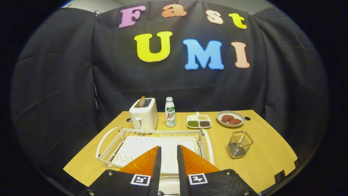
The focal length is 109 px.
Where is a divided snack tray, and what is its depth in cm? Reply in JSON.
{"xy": [199, 121], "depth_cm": 64.8}
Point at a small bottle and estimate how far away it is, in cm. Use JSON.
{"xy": [170, 112], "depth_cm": 59.6}
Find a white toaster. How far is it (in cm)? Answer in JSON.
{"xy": [143, 114], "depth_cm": 52.0}
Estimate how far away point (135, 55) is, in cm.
78.7
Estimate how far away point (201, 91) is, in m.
0.893
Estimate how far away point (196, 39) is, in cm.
74.9
